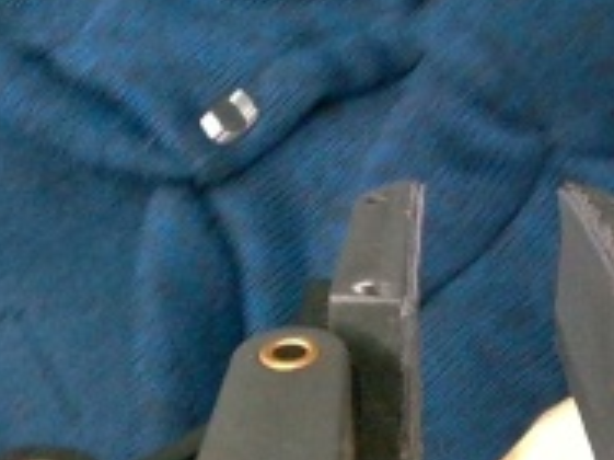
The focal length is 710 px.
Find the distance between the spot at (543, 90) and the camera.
Maybe 6.0in.
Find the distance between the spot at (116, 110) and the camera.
Maybe 7.1in.
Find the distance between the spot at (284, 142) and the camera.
Maybe 6.8in.
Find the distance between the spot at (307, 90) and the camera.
Maybe 6.7in.
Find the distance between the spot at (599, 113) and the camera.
Maybe 5.9in.
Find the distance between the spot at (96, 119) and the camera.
Maybe 7.1in.
